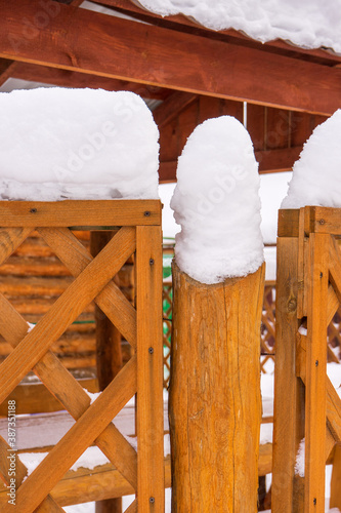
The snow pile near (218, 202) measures sixteen centimetres across.
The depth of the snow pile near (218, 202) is one hundred thirty-one centimetres.
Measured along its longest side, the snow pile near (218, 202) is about twenty-nine centimetres.
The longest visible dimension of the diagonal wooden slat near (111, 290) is twenty-six centimetres.
